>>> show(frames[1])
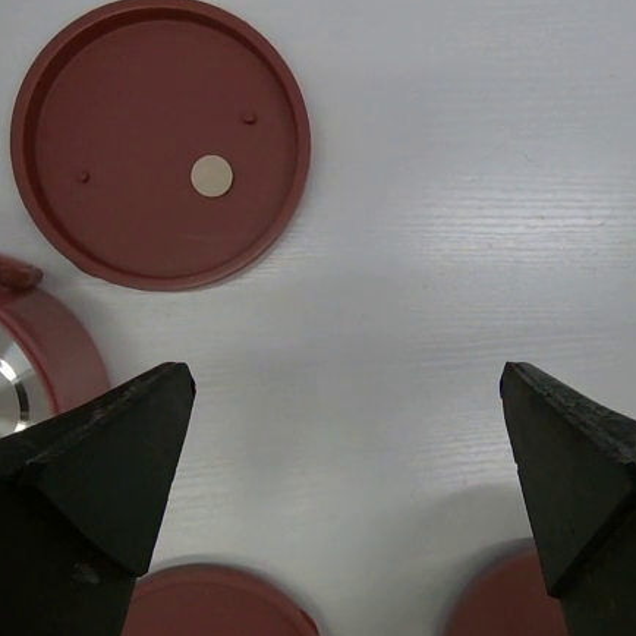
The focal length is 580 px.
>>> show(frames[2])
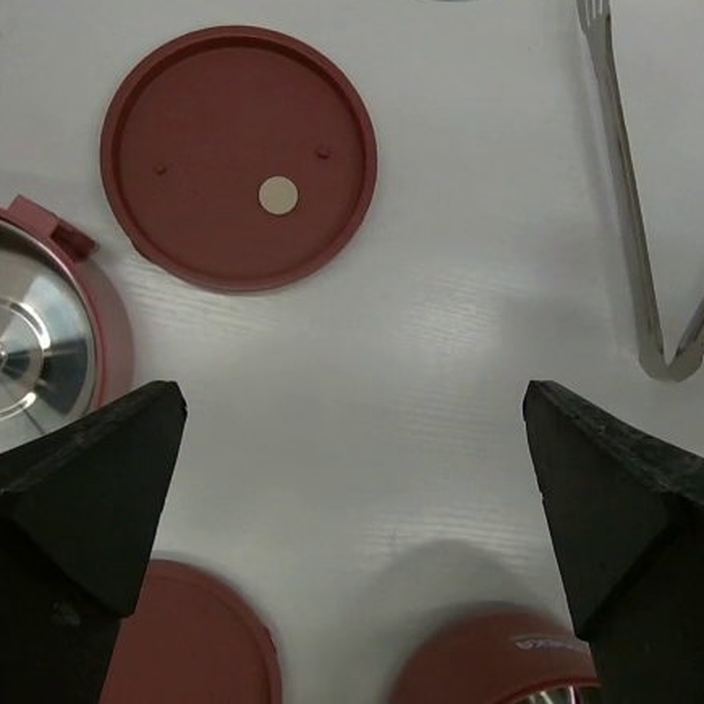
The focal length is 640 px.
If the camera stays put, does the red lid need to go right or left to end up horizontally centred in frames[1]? Right.
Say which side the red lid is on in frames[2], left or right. Left.
